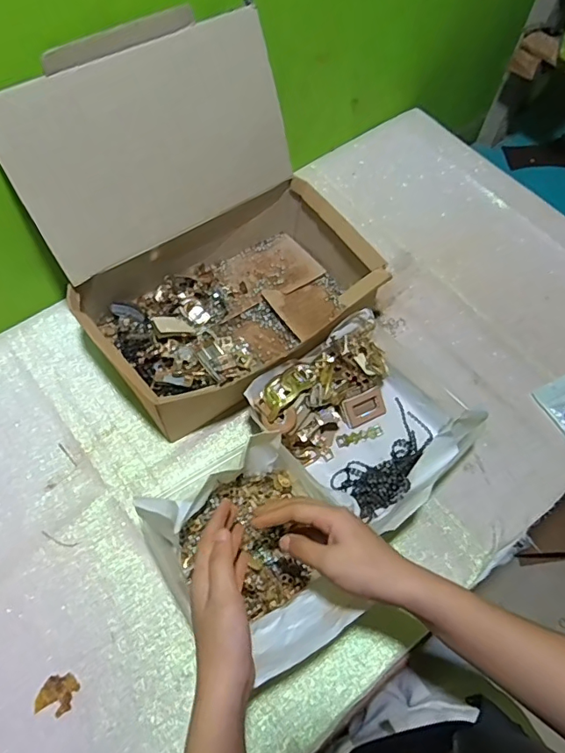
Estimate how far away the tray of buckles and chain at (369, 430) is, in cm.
58.5
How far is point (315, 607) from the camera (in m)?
0.45
